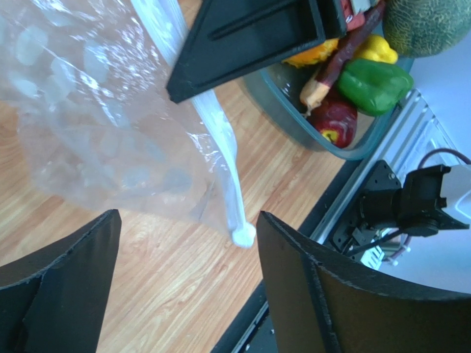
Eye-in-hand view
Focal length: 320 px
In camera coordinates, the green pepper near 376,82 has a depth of 432 mm.
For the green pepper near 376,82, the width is 86 mm.
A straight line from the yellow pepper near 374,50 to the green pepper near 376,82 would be 89 mm long.
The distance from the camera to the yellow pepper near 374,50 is 485 mm.
